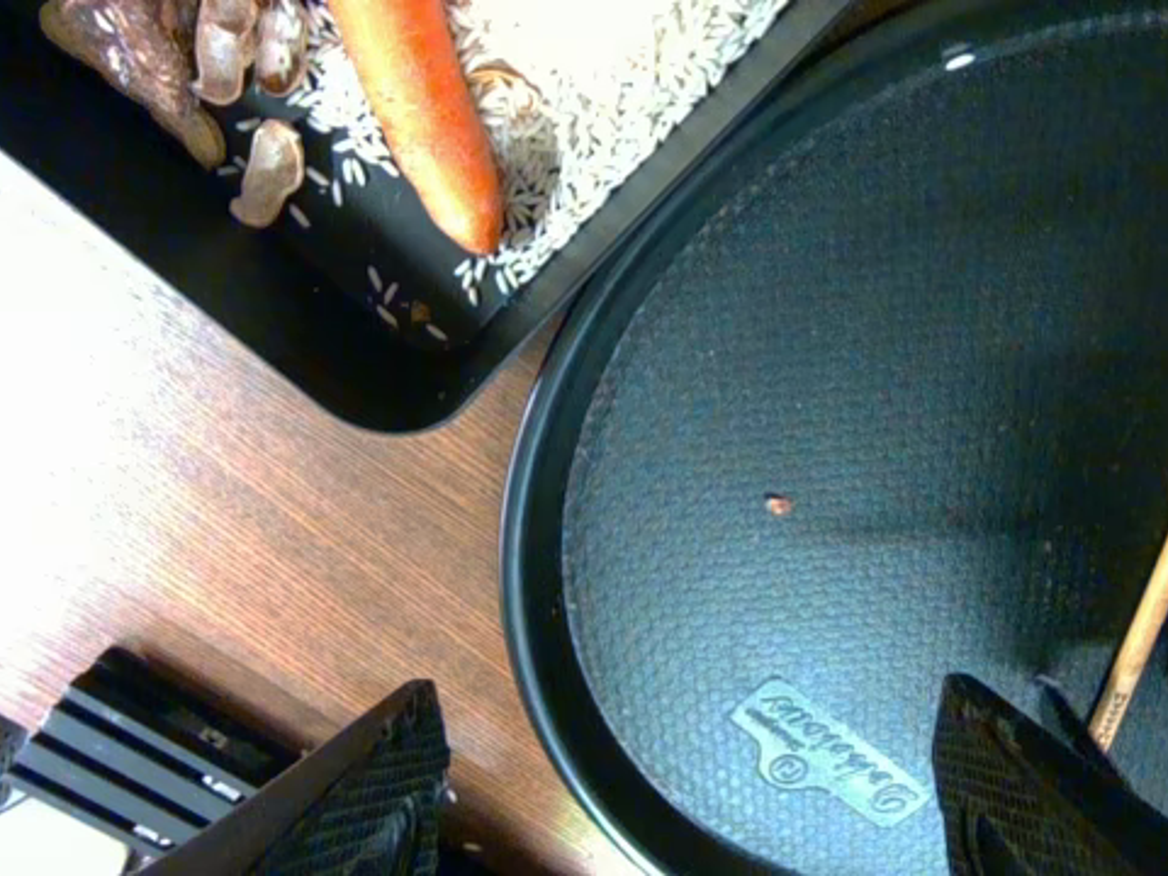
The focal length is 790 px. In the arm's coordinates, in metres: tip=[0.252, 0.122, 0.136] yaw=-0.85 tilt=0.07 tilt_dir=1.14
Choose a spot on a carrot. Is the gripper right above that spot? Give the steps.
Carrot: pixel (397, 40)
Where the gripper would land: (708, 364)
Offset right in the picture ≈ -0.071 m
Offset up in the picture ≈ 0.083 m
Picture right, in the arm's axes = (cos(yaw), sin(yaw)) = (cos(-0.85), sin(-0.85)) = (0.660, -0.751)
Picture up, in the arm's axes = (-sin(yaw), cos(yaw)) = (0.751, 0.660)
Move = offset right × picture right + offset up × picture up = -0.071 × (0.660, -0.751) + 0.083 × (0.751, 0.660) = (0.015, 0.108) m
Goal = tip + move = (0.252, 0.122) + (0.015, 0.108) = (0.267, 0.230) m
Length of the move = √(0.015² + 0.108²) = 0.109 m
Lined up (within 0.02 m)? 0.109 ≥ 0.02, so no
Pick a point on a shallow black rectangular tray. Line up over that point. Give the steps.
Shallow black rectangular tray: pixel (281, 283)
Where the gripper would land: (708, 364)
Offset right in the picture ≈ -0.114 m
Offset up in the picture ≈ 0.024 m
Picture right, in the arm's axes = (cos(yaw), sin(yaw)) = (cos(-0.85), sin(-0.85)) = (0.660, -0.751)
Picture up, in the arm's axes = (-sin(yaw), cos(yaw)) = (0.751, 0.660)
Move = offset right × picture right + offset up × picture up = -0.114 × (0.660, -0.751) + 0.024 × (0.751, 0.660) = (-0.057, 0.101) m
Goal = tip + move = (0.252, 0.122) + (-0.057, 0.101) = (0.195, 0.223) m
Length of the move = √((-0.057)² + 0.101²) = 0.116 m
Lined up to begin with (within 0.02 m)? 0.116 ≥ 0.02, so no
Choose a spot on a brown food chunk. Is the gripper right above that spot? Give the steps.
Brown food chunk: pixel (113, 35)
Where the gripper would land: (708, 364)
Offset right in the picture ≈ -0.144 m
Offset up in the picture ≈ 0.084 m
Picture right, in the arm's axes = (cos(yaw), sin(yaw)) = (cos(-0.85), sin(-0.85)) = (0.660, -0.751)
Picture up, in the arm's axes = (-sin(yaw), cos(yaw)) = (0.751, 0.660)
Move = offset right × picture right + offset up × picture up = -0.144 × (0.660, -0.751) + 0.084 × (0.751, 0.660) = (-0.032, 0.164) m
Goal = tip + move = (0.252, 0.122) + (-0.032, 0.164) = (0.220, 0.286) m
Length of the move = √((-0.032)² + 0.164²) = 0.167 m
Lined up (within 0.02 m)? 0.167 ≥ 0.02, so no
